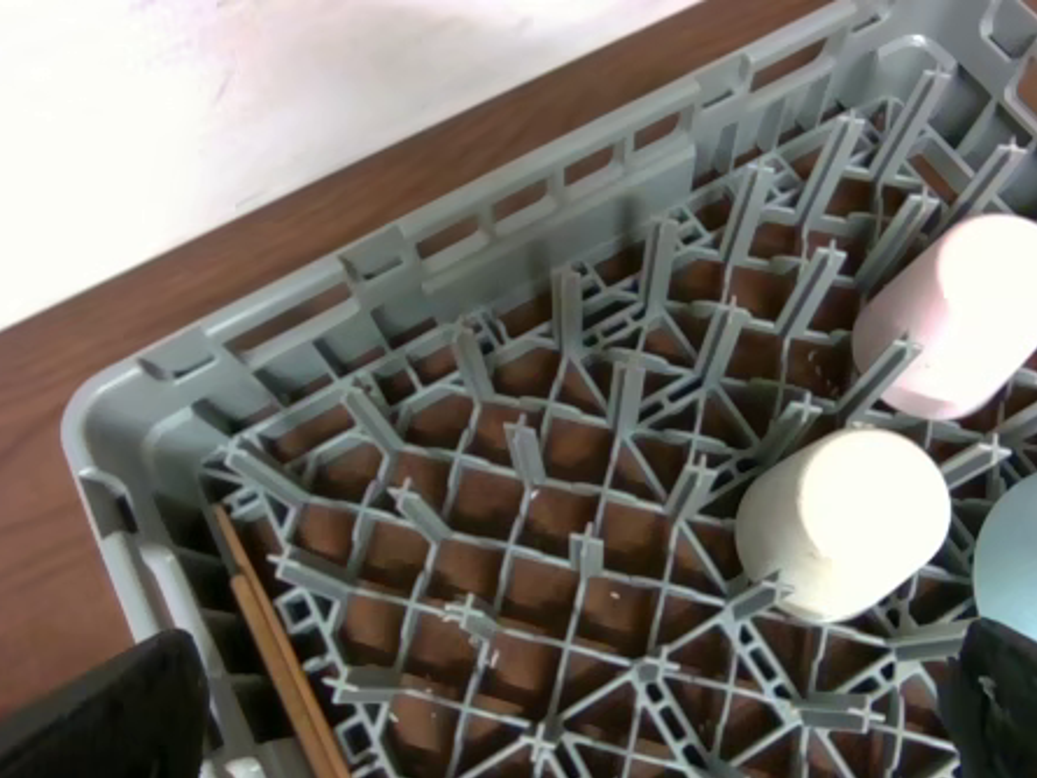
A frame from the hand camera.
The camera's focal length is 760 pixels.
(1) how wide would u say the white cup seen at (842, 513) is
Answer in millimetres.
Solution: 72 millimetres
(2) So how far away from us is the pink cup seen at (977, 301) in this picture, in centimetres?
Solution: 31.0 centimetres
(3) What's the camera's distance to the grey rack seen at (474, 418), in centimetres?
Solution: 39.6 centimetres
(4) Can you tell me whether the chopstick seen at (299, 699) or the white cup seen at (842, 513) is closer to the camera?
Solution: The white cup
